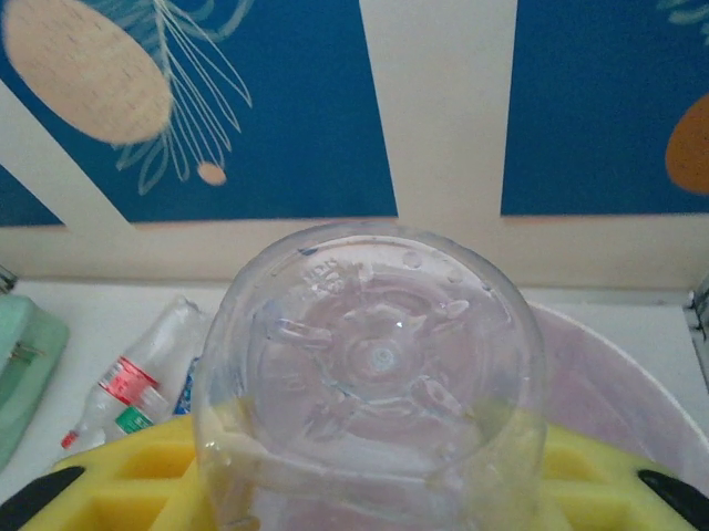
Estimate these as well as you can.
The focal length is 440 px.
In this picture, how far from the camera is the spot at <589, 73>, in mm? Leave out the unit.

368

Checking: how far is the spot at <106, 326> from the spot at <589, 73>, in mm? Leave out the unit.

752

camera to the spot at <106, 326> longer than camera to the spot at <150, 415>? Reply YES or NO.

YES

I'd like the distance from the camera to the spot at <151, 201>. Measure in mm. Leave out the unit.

613

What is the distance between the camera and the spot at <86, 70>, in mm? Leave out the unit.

450

